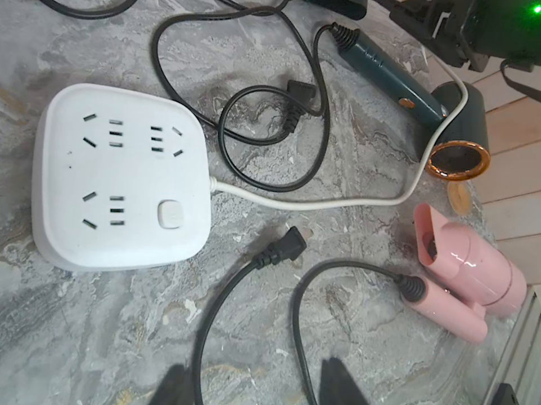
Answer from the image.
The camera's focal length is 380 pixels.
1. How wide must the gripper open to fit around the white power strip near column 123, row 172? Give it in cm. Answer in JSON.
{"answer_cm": 9.8}
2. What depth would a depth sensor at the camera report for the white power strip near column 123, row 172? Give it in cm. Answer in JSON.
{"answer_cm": 21.1}
